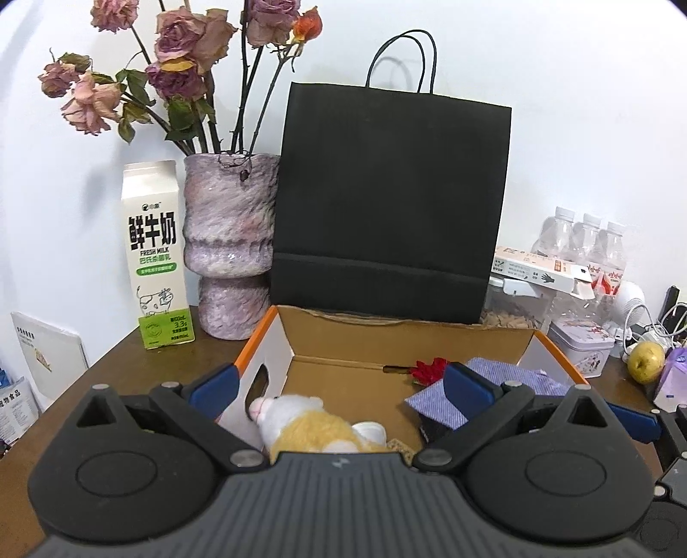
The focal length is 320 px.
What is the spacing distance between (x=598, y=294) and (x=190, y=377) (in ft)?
2.005

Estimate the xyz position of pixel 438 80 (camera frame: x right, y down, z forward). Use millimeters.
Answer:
(139, -295, 375)

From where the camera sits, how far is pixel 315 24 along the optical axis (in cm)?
18.8

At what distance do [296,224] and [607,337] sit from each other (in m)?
0.467

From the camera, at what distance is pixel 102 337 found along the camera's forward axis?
0.584 meters

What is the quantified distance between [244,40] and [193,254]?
25.1 centimetres

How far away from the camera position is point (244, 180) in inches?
12.87

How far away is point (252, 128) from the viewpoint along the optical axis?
1.369 feet

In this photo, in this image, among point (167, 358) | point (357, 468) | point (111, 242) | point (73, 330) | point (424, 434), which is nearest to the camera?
point (357, 468)

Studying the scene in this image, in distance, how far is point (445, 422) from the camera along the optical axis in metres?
0.240

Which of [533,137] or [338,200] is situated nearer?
[338,200]

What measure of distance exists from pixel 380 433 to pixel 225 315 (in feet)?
0.830

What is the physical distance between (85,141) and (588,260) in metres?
0.942

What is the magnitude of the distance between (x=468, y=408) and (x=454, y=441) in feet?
0.168

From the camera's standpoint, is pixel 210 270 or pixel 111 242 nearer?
pixel 210 270

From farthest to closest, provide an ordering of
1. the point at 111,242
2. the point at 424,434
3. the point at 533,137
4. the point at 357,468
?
the point at 111,242
the point at 533,137
the point at 424,434
the point at 357,468

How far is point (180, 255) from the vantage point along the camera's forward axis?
1.155 ft

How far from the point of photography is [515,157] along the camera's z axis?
400 millimetres

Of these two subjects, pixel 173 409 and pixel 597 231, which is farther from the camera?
pixel 597 231

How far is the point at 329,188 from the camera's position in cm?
33.9

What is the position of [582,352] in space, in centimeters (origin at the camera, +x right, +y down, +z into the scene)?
(33.2, 9.1, 34.4)

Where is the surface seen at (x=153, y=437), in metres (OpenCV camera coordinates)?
(-0.043, 0.035, 0.058)

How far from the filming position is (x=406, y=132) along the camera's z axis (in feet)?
1.021
